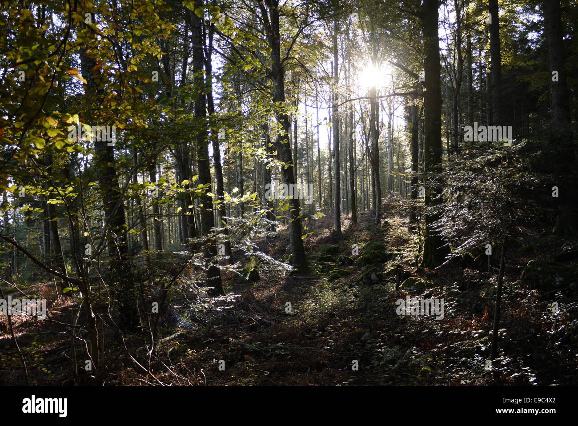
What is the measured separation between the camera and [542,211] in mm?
4359

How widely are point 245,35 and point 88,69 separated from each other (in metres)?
3.48

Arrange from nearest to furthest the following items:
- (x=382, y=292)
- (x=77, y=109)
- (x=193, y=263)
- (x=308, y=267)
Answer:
(x=77, y=109) < (x=193, y=263) < (x=382, y=292) < (x=308, y=267)

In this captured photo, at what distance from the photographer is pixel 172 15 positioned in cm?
1062

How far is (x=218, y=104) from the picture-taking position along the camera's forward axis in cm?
1634

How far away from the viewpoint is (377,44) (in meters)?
16.0

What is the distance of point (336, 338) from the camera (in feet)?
21.4

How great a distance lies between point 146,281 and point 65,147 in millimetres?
2365

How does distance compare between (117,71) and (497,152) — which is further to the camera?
(497,152)

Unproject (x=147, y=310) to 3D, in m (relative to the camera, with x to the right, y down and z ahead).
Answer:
(-2.15, 1.47, 4.67)

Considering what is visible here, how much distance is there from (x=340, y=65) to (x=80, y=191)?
18.5 m

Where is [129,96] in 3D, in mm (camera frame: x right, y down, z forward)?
(-1955, -1427, 3768)

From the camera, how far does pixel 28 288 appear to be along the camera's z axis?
16.7 m

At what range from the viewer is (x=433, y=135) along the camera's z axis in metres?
8.85

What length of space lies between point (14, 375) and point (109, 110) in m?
5.59

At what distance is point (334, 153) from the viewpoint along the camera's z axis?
19719 millimetres

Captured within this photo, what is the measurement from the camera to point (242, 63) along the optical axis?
6902mm

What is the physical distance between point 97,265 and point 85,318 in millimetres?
5743

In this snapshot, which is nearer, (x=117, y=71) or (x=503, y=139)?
(x=117, y=71)

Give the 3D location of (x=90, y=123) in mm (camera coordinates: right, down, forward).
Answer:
(-2267, -1021, 3510)

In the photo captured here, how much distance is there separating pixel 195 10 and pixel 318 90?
45.9 ft

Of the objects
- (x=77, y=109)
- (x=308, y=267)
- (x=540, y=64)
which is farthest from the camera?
(x=540, y=64)

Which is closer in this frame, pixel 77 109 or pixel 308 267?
pixel 77 109
